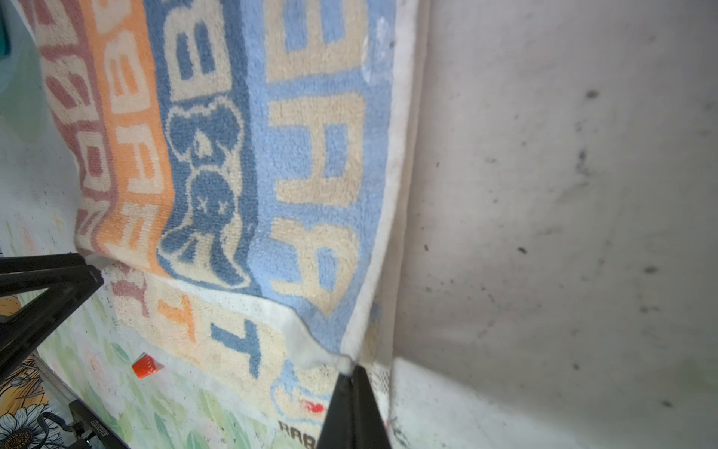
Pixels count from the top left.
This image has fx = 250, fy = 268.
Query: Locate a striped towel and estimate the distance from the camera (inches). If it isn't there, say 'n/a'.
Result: <240, 163>, 4 in
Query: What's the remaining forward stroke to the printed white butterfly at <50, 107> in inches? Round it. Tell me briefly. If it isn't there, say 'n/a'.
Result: n/a
